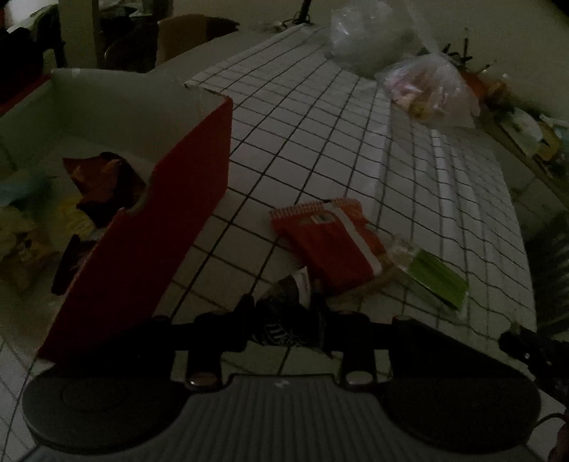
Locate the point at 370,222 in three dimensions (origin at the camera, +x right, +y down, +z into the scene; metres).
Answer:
(0.099, -0.015, 0.290)

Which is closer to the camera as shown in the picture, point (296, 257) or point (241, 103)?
point (296, 257)

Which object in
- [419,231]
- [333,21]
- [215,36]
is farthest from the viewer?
[215,36]

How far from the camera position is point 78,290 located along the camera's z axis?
0.094 m

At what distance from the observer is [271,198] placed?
27.9cm

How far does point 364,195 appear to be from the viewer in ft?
1.021

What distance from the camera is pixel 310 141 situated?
13.64 inches

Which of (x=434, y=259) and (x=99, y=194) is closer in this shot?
(x=99, y=194)

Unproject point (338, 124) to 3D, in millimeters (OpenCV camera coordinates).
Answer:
(87, -174, 387)

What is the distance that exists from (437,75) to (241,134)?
0.425 metres

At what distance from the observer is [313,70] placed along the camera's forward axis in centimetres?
49.6

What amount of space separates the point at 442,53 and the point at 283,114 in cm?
47.9

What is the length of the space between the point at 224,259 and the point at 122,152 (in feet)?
0.609

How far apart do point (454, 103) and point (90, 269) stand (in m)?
0.613

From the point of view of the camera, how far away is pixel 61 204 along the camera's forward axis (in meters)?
0.205

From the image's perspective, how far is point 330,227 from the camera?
23.5cm

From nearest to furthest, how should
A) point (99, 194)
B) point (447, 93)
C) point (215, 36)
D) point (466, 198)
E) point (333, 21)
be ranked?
point (99, 194) → point (466, 198) → point (447, 93) → point (333, 21) → point (215, 36)

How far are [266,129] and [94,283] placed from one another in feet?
0.980

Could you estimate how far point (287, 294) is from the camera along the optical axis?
13.5 cm

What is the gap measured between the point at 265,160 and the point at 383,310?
0.211 meters

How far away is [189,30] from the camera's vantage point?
577mm

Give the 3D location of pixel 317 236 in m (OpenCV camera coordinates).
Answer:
(0.030, 0.001, 0.227)

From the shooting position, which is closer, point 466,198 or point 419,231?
point 419,231
